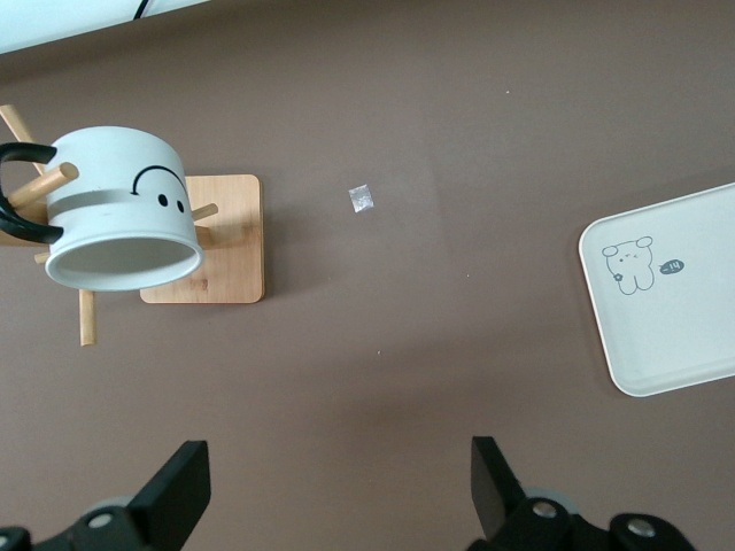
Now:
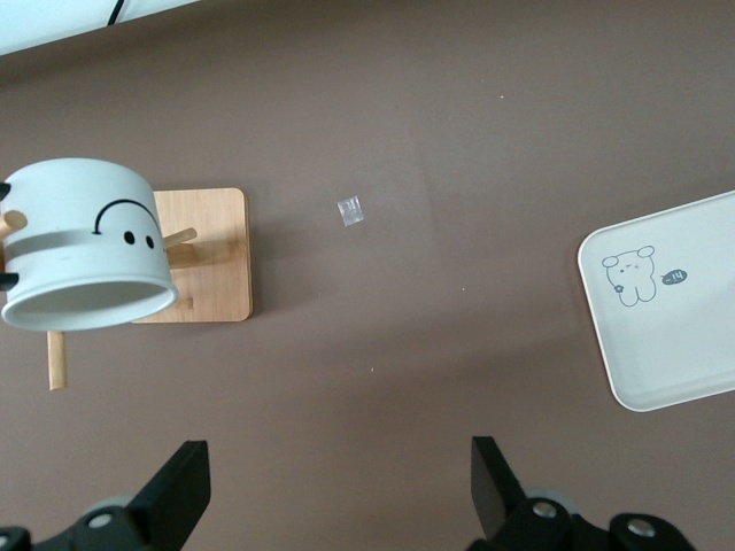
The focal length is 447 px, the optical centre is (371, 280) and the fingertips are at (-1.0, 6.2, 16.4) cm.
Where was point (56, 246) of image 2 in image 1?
[98, 203]
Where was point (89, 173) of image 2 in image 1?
[128, 140]
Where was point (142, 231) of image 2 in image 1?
[174, 196]
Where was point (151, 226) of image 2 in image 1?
[181, 193]
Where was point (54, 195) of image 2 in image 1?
[97, 158]
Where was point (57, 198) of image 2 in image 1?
[100, 160]
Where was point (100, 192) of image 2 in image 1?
[138, 157]
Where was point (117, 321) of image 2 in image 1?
[146, 285]
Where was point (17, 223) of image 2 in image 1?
[70, 174]
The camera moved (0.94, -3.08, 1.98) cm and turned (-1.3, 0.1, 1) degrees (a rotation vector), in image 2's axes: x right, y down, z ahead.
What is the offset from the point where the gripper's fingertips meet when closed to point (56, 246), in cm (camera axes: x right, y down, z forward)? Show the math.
Same point in image 1: (98, 203)
Lens distortion: small
With the camera's turn undone = (98, 203) rotated by (1.3, -0.1, -1) degrees = (94, 197)
Parallax in y = 197 - 246 = -49 px
Pixels from centre = 197 - 280 = -83 px
Depth = (focal length × move down - pixels from centre × move ahead) / parallax = (447 × (-3.08) - (-83) × 1.98) / (-49) = (-1376.76 - (-164.34)) / (-49) = -1212.42 / (-49) = 24.7 cm
Right of the camera ≈ -17.6 cm
Down from the camera ≈ -1.9 cm
Offset = (right, down, depth) - fingertips = (-17.6, -1.9, 24.7) - (-1.0, 6.2, 16.4) = (-16.6, -8.1, 8.3) cm
Is that point where the fingertips would close? no
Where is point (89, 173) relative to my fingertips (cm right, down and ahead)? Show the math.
Same point in image 1: (128, 140)
Lens distortion: small
With the camera's turn undone = (128, 140) rotated by (1.3, -0.1, -1) degrees = (123, 133)
Parallax in y = 133 - 173 = -40 px
Pixels from centre = 133 - 280 = -147 px
Depth = (focal length × move down - pixels from centre × move ahead) / parallax = (447 × (-3.08) - (-147) × 1.98) / (-40) = (-1376.76 - (-291.06)) / (-40) = -1085.7 / (-40) = 27.1 cm
Right of the camera ≈ -17.3 cm
Down from the camera ≈ -6.6 cm
Offset = (right, down, depth) - fingertips = (-17.3, -6.6, 27.1) - (-1.0, 6.2, 16.4) = (-16.3, -12.8, 10.7) cm
Is that point where the fingertips would close? no
